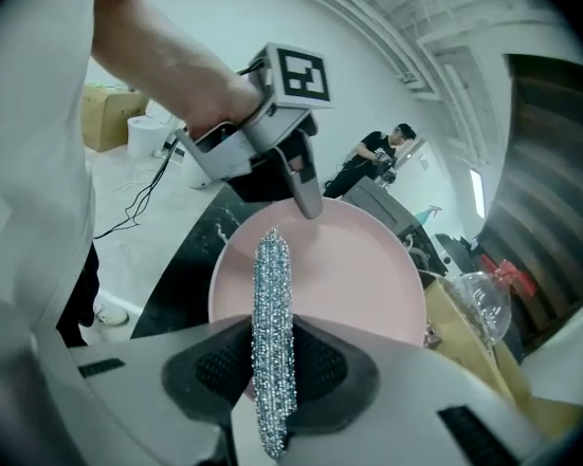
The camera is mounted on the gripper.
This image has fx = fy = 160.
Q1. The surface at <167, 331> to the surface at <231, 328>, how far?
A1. Approx. 13 centimetres.

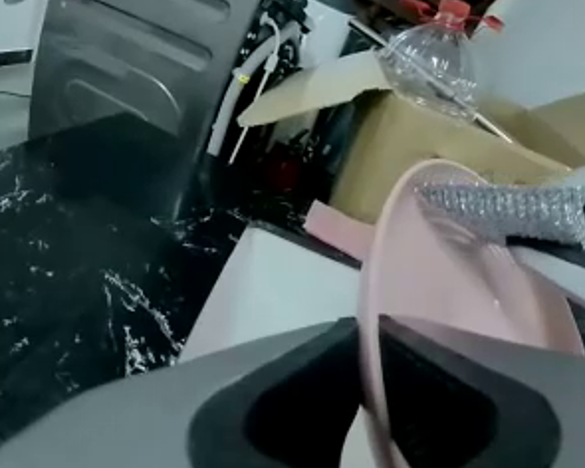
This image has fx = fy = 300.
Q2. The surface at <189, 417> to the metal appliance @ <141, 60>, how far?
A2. Approx. 67 centimetres.

